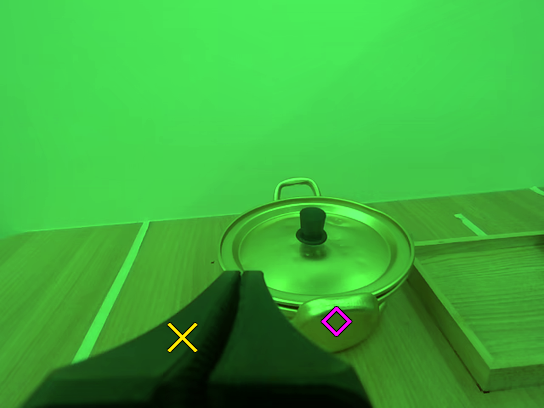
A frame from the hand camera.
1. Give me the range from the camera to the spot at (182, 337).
0.070m
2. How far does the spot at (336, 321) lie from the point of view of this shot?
0.210m
